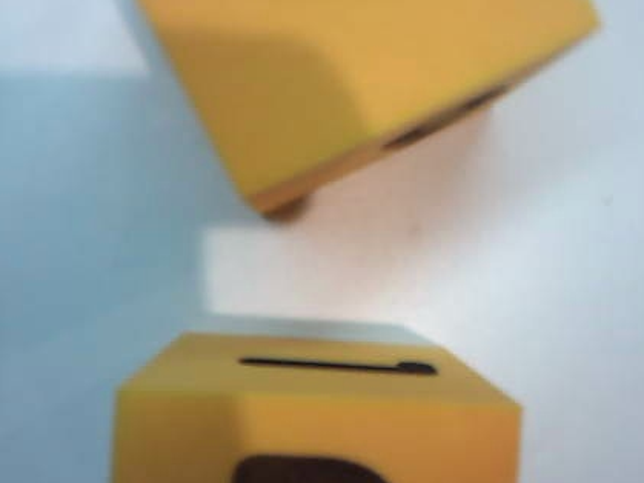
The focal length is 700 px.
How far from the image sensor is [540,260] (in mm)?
136

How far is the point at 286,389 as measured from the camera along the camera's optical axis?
0.087 meters

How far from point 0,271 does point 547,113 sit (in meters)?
0.107

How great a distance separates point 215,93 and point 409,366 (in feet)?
0.179

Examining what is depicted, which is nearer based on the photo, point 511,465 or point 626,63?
point 511,465

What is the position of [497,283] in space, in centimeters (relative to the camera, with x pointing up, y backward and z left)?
(-0.8, -13.6, -3.5)

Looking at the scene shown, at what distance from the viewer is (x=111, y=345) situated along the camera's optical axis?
0.437 feet

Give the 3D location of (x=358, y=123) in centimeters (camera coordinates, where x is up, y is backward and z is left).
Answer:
(1.4, -8.5, -0.4)

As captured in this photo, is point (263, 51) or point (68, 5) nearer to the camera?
point (263, 51)

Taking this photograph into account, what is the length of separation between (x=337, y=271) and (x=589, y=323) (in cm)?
5.2

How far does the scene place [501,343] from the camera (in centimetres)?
13.6

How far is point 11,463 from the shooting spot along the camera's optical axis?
132 mm

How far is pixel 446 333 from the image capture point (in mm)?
136

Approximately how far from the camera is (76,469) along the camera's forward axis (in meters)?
0.133

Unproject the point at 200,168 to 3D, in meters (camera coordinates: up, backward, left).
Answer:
(0.014, -0.134, 0.023)

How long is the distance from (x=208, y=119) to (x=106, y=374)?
68mm

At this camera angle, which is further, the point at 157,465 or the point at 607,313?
the point at 607,313

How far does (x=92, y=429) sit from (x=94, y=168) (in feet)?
0.159

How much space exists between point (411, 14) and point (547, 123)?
0.061 metres

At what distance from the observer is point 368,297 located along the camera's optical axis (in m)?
0.135

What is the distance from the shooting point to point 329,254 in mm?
134
